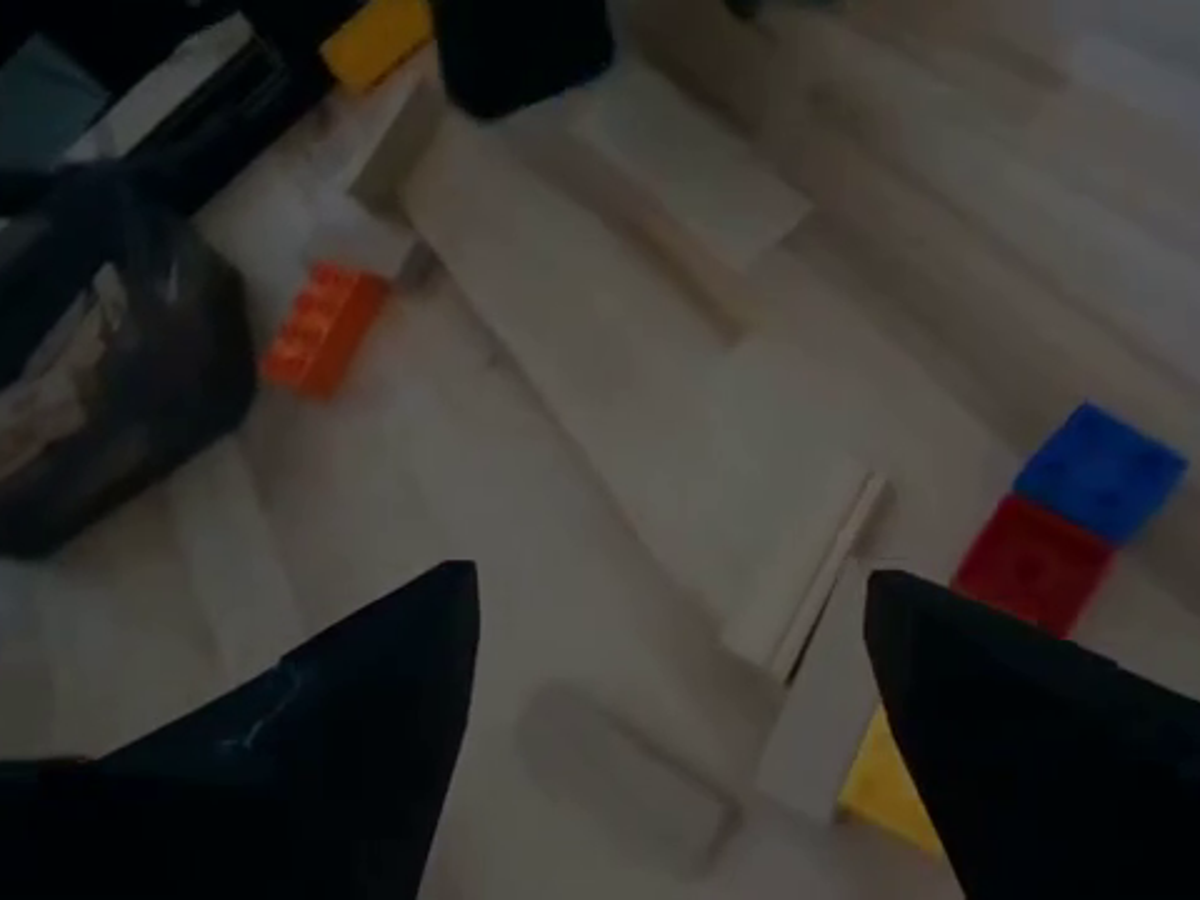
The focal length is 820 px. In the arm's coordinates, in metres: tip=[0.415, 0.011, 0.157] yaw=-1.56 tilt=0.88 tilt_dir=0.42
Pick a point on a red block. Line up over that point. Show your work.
Red block: at (1033, 566)
Where the gripper would land: (876, 721)
Offset right in the image: about 0.050 m
Offset up in the image: about 0.036 m
Image right, in the arm's axes = (cos(yaw), sin(yaw)) = (cos(-1.56), sin(-1.56)) = (0.011, -1.000)
Image up, in the arm's axes = (-sin(yaw), cos(yaw)) = (1.000, 0.011)
Move = offset right * image right + offset up * image up = 0.050 * (0.011, -1.000) + 0.036 * (1.000, 0.011) = (0.037, -0.050) m
Goal = tip + move = (0.415, 0.011) + (0.037, -0.050) = (0.452, -0.039) m
Distance to move = sqrt(0.037^2 + (-0.050)^2) = 0.062 m
Lined up already (within 0.02 m)? 0.062 >= 0.02, so no
